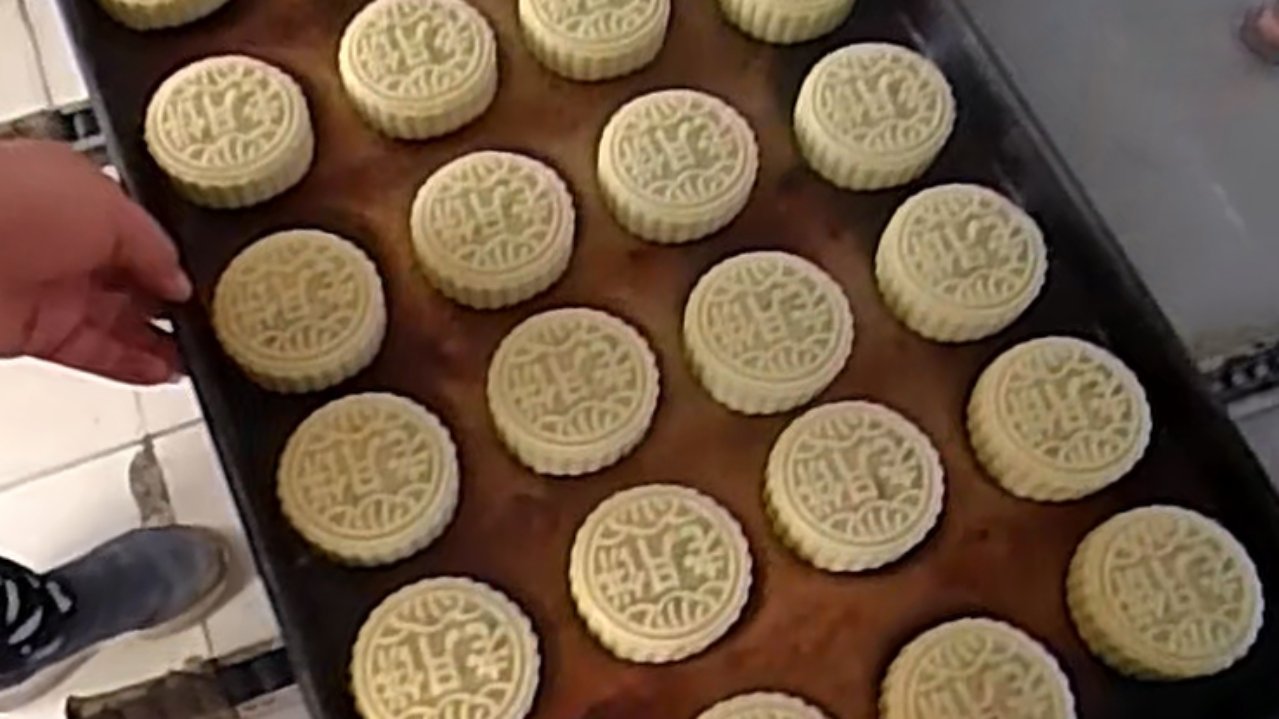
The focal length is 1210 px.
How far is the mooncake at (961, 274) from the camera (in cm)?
54.9
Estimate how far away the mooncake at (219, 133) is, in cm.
56.0
